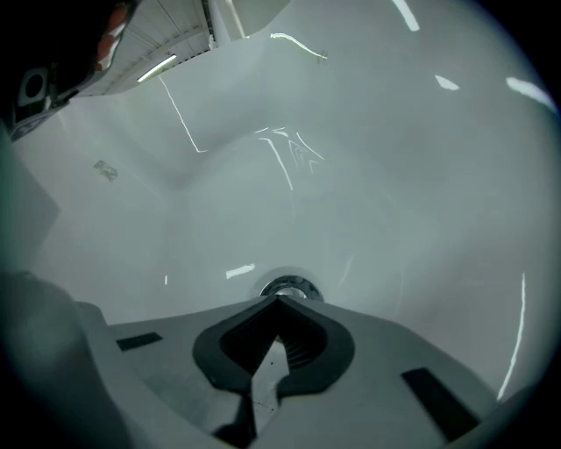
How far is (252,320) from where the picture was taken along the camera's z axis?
0.075 metres
